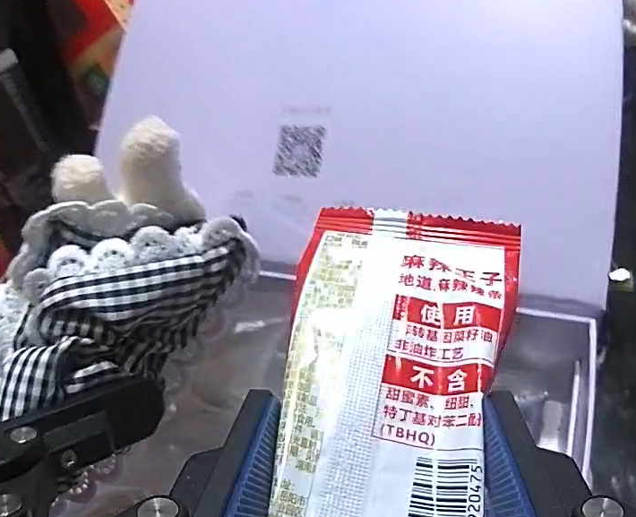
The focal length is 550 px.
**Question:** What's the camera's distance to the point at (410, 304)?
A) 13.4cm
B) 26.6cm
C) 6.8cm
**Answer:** A) 13.4cm

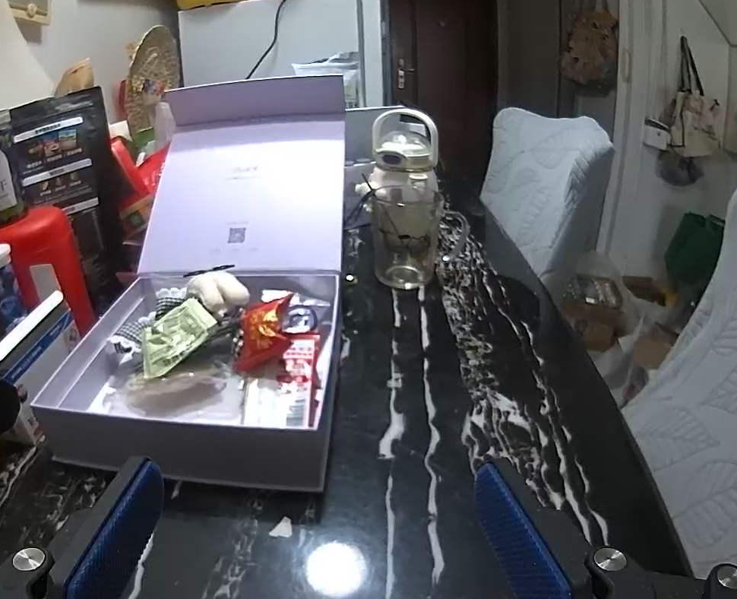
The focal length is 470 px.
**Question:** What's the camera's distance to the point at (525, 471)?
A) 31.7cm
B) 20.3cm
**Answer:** A) 31.7cm

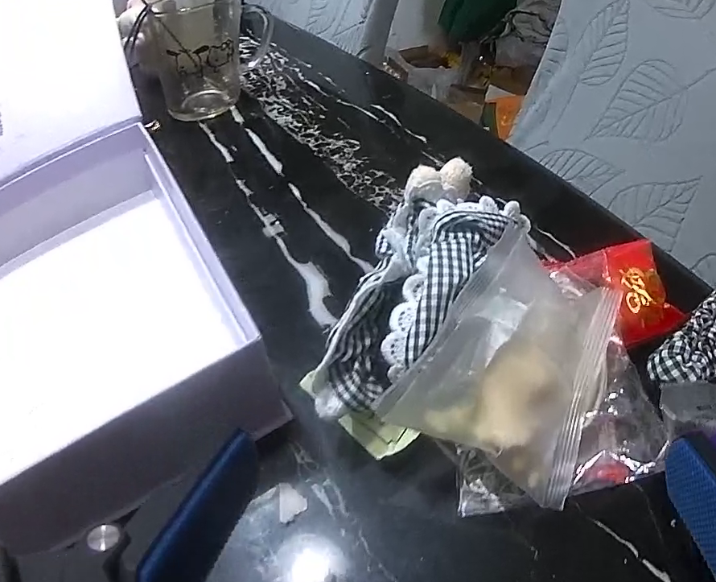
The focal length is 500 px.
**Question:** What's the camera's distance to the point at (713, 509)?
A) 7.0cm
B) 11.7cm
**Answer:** A) 7.0cm

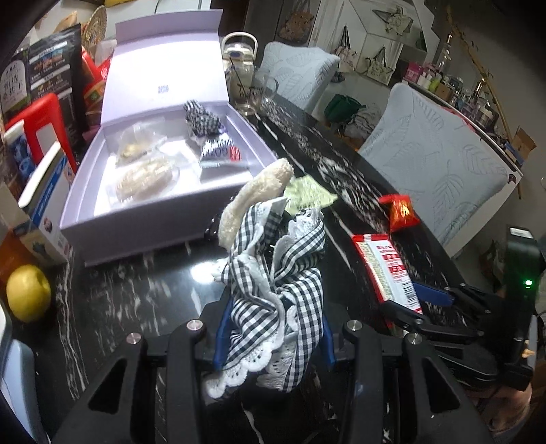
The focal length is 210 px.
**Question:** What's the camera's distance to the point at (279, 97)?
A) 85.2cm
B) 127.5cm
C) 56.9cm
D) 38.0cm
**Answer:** C) 56.9cm

